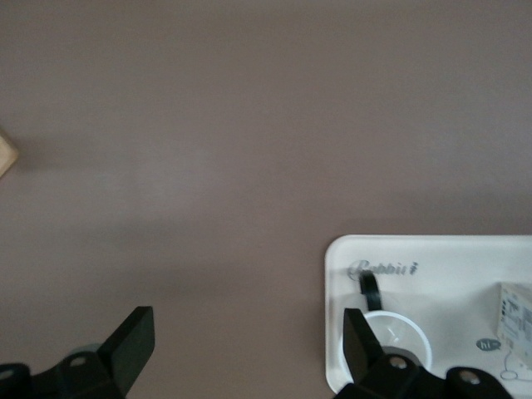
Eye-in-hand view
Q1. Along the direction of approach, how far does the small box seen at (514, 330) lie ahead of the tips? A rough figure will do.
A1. approximately 18 cm

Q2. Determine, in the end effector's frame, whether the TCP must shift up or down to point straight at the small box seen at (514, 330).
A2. down

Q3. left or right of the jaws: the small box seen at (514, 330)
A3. right

